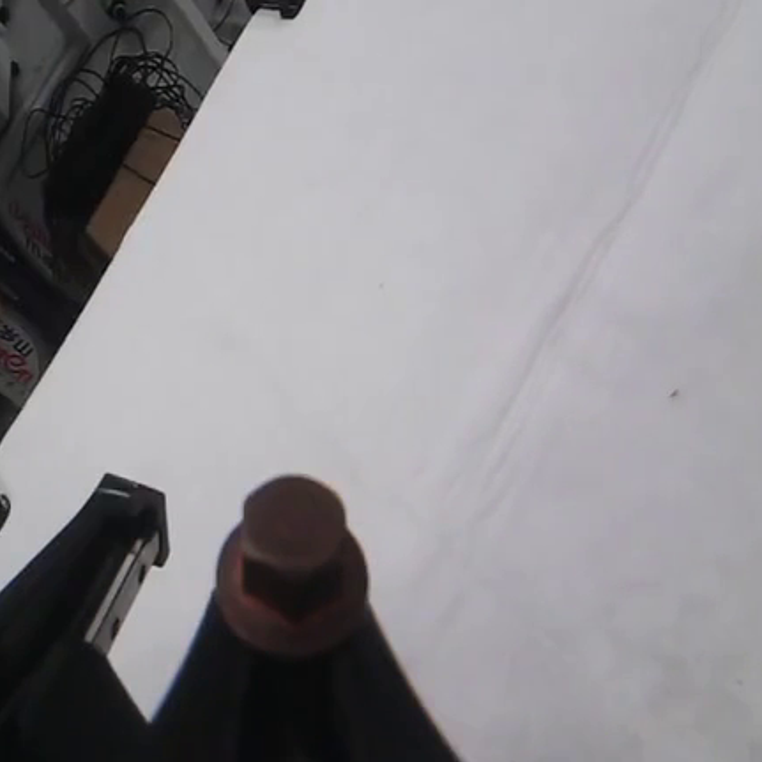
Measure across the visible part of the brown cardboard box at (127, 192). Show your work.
Real size ≈ 29.5 cm
Opposite edges: (97, 245), (173, 114)
Apparent size = sqrt((173 - 97)^2 + (245 - 114)^2) = 151 px
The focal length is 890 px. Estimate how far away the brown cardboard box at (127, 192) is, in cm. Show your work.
Depth = focal length * real size / apparent size = 890 * 29.5 / 151 = 173.9 cm
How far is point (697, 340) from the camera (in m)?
0.376
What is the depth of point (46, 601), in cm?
17.4
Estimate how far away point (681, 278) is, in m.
0.392
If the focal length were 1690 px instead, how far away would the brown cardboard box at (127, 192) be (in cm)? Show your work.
Depth = focal length * real size / apparent size = 1690 * 29.5 / 151 = 330.2 cm
